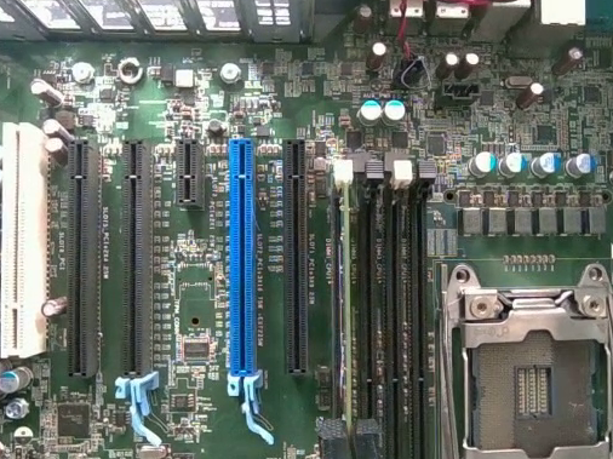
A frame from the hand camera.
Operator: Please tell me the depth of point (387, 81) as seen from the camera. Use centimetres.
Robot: Relative to the camera, point (387, 81) sits at a depth of 20 cm.
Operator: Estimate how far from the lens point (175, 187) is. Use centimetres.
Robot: Point (175, 187) lies at roughly 19 cm from the camera.
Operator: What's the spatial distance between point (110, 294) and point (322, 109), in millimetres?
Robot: Straight-line distance, point (110, 294) to point (322, 109): 113 mm.
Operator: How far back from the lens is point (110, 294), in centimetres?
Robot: Point (110, 294) appears at a camera distance of 19 cm.
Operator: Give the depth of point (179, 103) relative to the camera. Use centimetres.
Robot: The z-distance from the camera to point (179, 103) is 20 cm.
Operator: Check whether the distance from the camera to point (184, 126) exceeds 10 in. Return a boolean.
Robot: false
